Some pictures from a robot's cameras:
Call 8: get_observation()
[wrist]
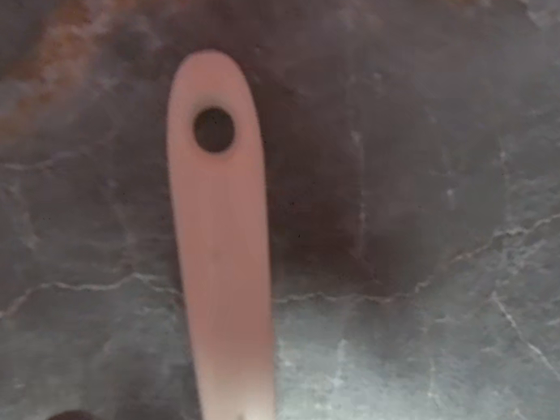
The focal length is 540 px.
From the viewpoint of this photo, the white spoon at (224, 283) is 9.1 cm away.
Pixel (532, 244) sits 10.4 cm from the camera.
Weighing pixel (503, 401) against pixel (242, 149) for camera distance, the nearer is pixel (242, 149).
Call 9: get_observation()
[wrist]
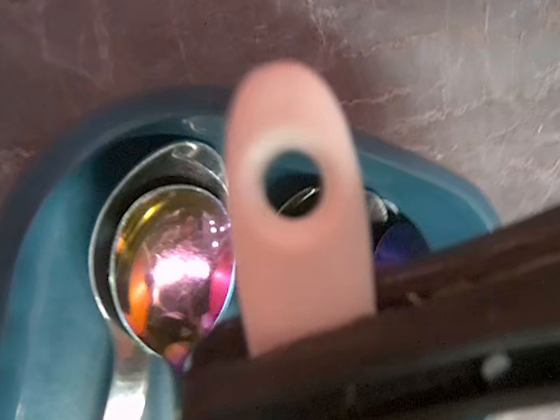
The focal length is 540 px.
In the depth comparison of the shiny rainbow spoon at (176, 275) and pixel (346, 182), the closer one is pixel (346, 182).
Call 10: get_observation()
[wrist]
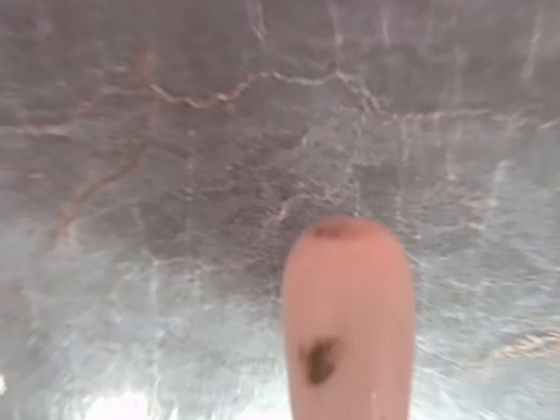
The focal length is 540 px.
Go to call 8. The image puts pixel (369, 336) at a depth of 10.6 cm.
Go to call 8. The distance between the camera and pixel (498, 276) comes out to 10.5 cm.
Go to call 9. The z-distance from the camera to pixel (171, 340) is 18.4 cm.
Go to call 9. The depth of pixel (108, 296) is 17.9 cm.
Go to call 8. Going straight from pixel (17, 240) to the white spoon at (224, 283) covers 3.5 cm.
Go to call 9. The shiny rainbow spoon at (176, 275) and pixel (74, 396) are 5.2 cm apart.
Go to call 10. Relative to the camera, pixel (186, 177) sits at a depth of 12.2 cm.
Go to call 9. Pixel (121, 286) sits 17.5 cm from the camera.
